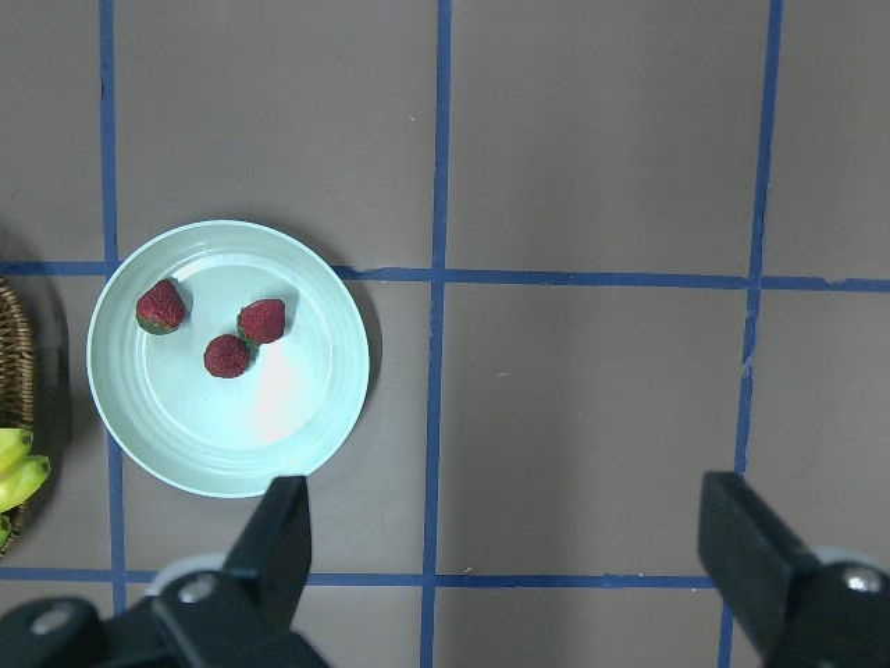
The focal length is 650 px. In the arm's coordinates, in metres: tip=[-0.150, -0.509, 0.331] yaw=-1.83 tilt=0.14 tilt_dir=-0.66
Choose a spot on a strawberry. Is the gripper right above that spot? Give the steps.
Strawberry: at (159, 306)
Spot straight below the gripper: (458, 349)
Error right in the picture ≈ -0.208 m
Error up in the picture ≈ 0.037 m
Picture right, in the arm's axes = (cos(yaw), sin(yaw)) = (cos(-1.83), sin(-1.83)) = (-0.256, -0.967)
Picture up, in the arm's axes = (-sin(yaw), cos(yaw)) = (0.967, -0.256)
Move = error right × picture right + error up × picture up = -0.208 × (-0.256, -0.967) + 0.037 × (0.967, -0.256) = (0.089, 0.192) m
Goal = tip + move = (-0.150, -0.509) + (0.089, 0.192) = (-0.061, -0.317) m
Distance to move = √(0.089² + 0.192²) = 0.212 m
Lined up (within 0.02 m)? 0.212 ≥ 0.02, so no
